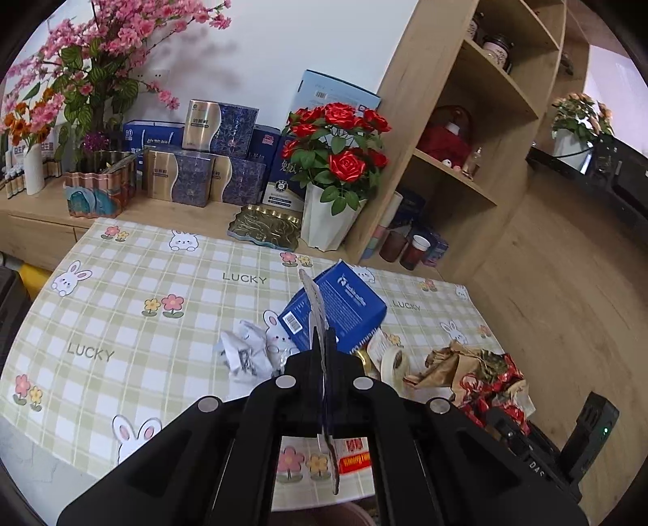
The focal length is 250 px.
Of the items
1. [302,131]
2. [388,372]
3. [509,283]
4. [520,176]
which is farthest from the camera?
[509,283]

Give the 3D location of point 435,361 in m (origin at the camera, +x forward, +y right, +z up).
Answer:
(0.242, 0.125, -0.103)

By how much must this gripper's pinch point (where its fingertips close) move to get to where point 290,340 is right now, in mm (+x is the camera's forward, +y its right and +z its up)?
(292, -55, -91)

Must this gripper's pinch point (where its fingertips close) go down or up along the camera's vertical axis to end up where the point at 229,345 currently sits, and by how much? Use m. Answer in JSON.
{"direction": "down", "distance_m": 0.060}

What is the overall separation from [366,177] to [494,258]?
0.616 metres

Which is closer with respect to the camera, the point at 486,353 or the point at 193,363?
the point at 486,353

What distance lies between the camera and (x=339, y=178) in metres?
0.517

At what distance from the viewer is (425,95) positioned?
0.479 m

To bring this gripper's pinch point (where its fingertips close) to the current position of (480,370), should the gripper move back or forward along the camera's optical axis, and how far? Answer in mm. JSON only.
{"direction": "forward", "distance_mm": 81}

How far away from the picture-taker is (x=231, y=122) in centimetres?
60.0

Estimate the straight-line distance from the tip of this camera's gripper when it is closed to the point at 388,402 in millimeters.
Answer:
67

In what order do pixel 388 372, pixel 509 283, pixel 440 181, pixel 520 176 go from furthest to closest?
pixel 440 181 > pixel 509 283 > pixel 520 176 > pixel 388 372

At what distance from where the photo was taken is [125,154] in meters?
0.545

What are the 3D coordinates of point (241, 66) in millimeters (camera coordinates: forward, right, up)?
(609, -277, 692)

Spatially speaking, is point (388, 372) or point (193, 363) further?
point (388, 372)

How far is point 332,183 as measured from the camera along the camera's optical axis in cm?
57.3

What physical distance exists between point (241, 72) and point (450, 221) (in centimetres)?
96.6

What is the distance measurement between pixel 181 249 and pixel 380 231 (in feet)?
1.831

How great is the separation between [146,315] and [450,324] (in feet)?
2.396

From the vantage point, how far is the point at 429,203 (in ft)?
3.348

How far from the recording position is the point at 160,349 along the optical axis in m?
0.310

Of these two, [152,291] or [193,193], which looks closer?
[152,291]

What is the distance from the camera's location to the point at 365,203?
691 millimetres

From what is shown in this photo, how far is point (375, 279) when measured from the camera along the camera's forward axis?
0.673 meters

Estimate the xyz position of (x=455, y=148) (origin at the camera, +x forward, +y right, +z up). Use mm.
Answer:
(723, 476, 430)

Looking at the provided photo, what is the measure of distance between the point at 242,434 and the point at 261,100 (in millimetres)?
927

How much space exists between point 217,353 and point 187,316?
89 mm
